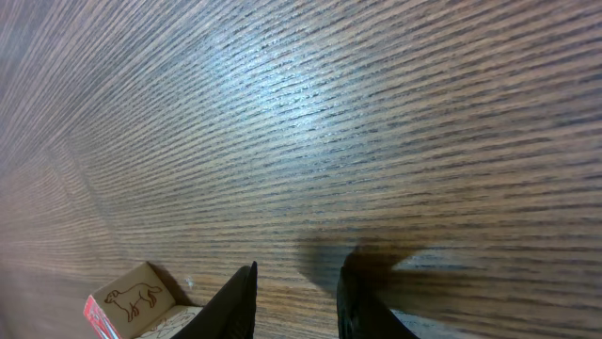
### move needed by the fingertips to reach the dog-printed cube @ (133, 297), gripper frame
Answer in inches. Number only. Count right and up and forward as positive.
-3.2, -2.0, 1.5

